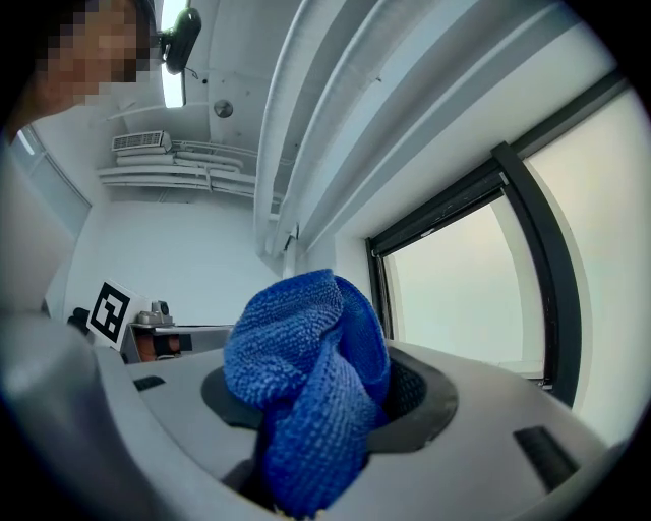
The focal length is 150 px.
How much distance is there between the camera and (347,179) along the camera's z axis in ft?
2.777

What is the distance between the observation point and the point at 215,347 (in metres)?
0.139

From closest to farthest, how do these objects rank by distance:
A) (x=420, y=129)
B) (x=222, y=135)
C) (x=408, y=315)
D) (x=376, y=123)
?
(x=420, y=129) → (x=376, y=123) → (x=408, y=315) → (x=222, y=135)

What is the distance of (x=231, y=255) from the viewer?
174.3 centimetres

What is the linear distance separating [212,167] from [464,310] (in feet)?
8.329

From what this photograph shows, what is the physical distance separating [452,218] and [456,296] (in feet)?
1.201

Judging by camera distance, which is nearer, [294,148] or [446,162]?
[446,162]

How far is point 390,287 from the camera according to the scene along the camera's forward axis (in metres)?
0.970

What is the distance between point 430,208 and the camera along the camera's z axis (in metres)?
0.676

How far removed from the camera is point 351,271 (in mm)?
987

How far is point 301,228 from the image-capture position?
1.465 metres

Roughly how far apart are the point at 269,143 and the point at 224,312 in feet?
5.646

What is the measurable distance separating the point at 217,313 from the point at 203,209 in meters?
1.420

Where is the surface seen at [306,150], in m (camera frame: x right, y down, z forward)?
(-0.097, -0.526, 0.635)

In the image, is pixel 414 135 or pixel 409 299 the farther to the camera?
pixel 409 299

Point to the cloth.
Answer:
(304, 388)

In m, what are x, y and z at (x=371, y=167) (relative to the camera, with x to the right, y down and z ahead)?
(0.229, -0.479, 0.702)

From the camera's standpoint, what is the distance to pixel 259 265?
1865 millimetres
